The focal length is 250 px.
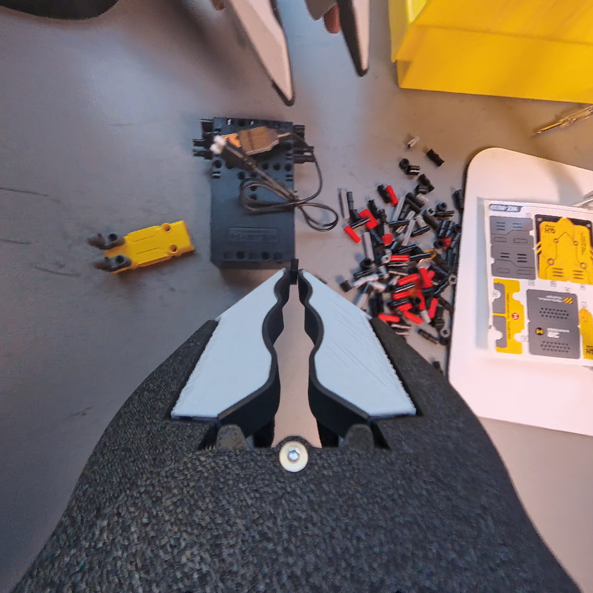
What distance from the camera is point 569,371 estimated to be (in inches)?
7.85

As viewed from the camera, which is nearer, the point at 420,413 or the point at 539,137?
the point at 420,413

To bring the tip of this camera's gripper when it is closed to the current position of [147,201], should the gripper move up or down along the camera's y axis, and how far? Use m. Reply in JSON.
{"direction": "up", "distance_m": 0.057}

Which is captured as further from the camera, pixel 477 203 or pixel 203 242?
pixel 477 203

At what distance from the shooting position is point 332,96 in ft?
0.697

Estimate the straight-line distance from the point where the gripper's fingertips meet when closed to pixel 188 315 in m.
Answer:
0.088

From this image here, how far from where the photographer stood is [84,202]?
18.2 cm

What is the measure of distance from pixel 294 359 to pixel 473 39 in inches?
10.33

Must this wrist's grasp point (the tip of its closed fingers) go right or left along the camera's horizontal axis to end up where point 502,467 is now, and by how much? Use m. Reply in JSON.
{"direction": "right", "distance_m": 0.045}

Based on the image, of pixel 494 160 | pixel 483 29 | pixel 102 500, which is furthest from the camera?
pixel 494 160

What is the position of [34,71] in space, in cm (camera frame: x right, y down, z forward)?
(-20.0, -17.1, 18.9)

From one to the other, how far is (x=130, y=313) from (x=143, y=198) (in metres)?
0.086

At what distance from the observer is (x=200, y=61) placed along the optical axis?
0.670 feet

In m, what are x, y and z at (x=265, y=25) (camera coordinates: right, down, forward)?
(-0.016, -0.138, 0.126)

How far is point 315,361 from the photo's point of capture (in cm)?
7.8

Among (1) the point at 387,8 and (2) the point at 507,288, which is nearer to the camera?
(2) the point at 507,288

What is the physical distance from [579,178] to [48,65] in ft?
1.474

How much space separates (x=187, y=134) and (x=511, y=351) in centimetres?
30.2

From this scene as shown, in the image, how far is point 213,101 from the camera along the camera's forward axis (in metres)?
0.201

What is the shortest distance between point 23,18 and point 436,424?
1.224ft

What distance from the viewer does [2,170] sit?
0.179 metres

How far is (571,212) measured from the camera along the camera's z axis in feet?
0.676

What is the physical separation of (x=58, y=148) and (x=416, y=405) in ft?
0.910

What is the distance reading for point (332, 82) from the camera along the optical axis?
0.702 feet

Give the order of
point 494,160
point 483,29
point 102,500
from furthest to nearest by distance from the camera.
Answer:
point 494,160, point 483,29, point 102,500

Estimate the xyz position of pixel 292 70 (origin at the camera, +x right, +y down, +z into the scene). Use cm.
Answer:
(-0.3, -19.2, 21.2)

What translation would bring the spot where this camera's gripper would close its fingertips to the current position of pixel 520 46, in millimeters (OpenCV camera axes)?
(164, -168, 29)
